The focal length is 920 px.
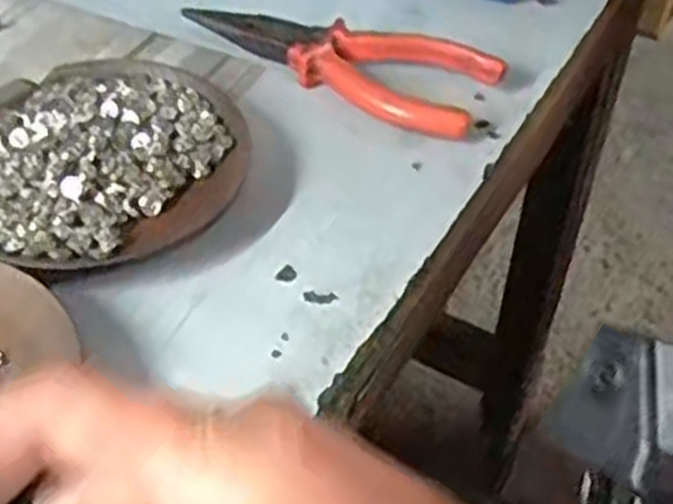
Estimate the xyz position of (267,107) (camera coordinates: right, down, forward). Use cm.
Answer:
(-2.9, -6.2, 39.2)

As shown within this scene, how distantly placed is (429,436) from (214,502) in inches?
26.67

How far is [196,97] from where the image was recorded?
1.228 feet

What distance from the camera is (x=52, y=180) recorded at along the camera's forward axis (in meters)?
0.331

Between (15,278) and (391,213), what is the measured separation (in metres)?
0.136

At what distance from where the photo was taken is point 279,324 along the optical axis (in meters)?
0.310

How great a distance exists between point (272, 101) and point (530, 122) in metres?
0.112

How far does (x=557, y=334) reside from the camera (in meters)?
1.163

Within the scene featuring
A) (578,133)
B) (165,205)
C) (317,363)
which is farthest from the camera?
(578,133)

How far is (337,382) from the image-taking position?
29.4 centimetres

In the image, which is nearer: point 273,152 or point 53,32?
point 273,152

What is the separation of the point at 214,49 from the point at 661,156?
1145mm

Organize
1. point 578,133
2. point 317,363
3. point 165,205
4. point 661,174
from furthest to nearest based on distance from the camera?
1. point 661,174
2. point 578,133
3. point 165,205
4. point 317,363

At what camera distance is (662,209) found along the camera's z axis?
1352 millimetres

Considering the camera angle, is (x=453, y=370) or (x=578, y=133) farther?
(x=453, y=370)

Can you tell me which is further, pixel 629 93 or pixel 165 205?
pixel 629 93

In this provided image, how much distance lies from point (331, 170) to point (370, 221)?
34 millimetres

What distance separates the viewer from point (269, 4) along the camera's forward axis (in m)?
0.457

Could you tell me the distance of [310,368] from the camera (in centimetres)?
29.7

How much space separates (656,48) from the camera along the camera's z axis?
160.2cm

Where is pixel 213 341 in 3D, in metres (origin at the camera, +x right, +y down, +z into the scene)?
(-0.041, 0.030, 0.304)

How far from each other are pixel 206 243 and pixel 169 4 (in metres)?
0.167

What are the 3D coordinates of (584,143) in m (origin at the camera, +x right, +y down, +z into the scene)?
(0.168, -0.073, 0.624)
